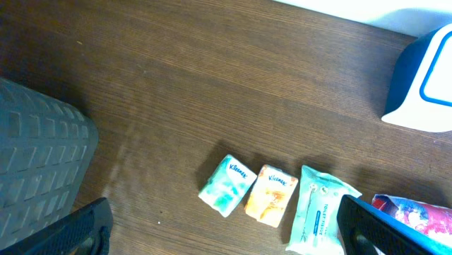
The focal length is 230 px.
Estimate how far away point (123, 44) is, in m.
0.383
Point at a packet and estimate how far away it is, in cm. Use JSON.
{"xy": [275, 185], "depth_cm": 32.8}
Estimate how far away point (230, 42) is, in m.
0.373
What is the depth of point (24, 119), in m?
0.217
